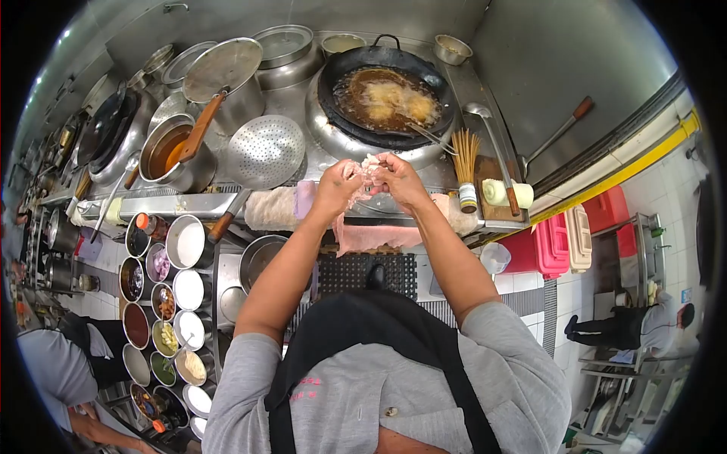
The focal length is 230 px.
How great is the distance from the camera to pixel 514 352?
0.200 metres

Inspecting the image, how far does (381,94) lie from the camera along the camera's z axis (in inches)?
25.55

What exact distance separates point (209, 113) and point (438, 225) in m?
0.550

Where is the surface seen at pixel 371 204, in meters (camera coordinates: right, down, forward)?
(0.034, -0.077, 0.631)

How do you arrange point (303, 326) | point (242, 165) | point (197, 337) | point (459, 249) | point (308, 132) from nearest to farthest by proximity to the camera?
point (303, 326) → point (459, 249) → point (197, 337) → point (242, 165) → point (308, 132)

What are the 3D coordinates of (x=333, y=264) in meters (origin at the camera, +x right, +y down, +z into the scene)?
(-0.148, 0.183, 1.337)

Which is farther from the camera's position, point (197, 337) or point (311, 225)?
point (197, 337)

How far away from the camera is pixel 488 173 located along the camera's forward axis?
0.697 metres

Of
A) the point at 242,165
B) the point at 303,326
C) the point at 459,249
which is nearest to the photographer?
the point at 303,326

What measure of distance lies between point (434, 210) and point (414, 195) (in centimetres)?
4.4

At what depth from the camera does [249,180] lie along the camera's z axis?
0.632 meters

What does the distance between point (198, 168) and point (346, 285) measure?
3.236 feet

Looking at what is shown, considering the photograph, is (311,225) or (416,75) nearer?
(311,225)

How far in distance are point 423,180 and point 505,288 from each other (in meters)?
1.196

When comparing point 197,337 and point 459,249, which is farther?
point 197,337

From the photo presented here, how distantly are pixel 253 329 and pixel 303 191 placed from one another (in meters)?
0.341

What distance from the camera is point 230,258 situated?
3.633 ft

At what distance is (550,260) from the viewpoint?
2.852ft

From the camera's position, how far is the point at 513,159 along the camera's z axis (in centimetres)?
70.1

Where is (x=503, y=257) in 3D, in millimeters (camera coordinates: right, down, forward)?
(712, 122, 988)

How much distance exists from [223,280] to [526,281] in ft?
6.619

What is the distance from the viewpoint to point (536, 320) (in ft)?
4.308

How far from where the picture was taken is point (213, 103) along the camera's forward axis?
1.436ft
